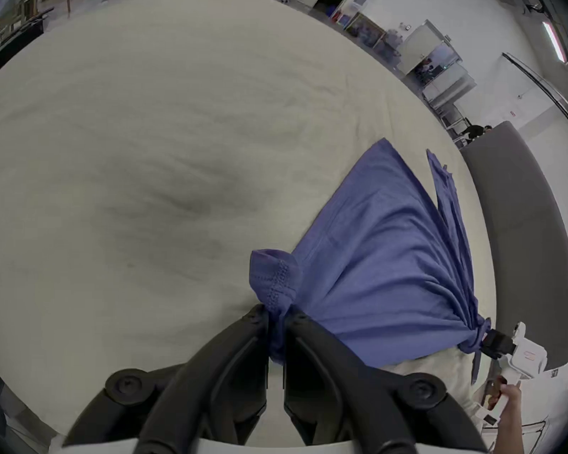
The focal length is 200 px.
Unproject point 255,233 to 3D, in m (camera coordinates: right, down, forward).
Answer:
(-0.025, 0.006, 0.178)

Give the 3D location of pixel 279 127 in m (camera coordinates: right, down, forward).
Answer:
(-0.006, -0.122, 0.228)

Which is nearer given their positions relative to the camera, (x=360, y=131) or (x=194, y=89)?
(x=194, y=89)

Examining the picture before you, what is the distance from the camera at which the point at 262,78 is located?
0.251 m

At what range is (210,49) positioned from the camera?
0.230 meters

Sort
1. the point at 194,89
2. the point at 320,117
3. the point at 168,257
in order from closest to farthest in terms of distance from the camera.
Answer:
the point at 168,257, the point at 194,89, the point at 320,117

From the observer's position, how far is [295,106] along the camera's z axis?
258 mm

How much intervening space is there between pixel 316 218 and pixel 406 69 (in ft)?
24.642

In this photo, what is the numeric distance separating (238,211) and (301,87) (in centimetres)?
25.4

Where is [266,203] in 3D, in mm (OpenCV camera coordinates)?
(-17, -22, 191)

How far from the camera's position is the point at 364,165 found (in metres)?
0.278

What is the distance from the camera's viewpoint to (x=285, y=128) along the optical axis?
0.765 feet

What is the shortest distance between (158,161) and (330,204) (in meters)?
0.184

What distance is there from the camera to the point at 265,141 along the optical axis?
8.33 inches

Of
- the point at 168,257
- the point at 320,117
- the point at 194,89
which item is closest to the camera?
the point at 168,257

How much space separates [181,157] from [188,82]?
12.2 cm

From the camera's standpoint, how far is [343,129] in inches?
11.47

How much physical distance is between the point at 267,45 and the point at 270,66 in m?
0.106

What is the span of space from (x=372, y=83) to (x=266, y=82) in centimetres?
44.0

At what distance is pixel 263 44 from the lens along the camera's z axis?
29.6 centimetres

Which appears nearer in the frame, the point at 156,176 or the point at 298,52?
the point at 156,176

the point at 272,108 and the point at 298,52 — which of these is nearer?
the point at 272,108

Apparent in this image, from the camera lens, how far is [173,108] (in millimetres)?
173
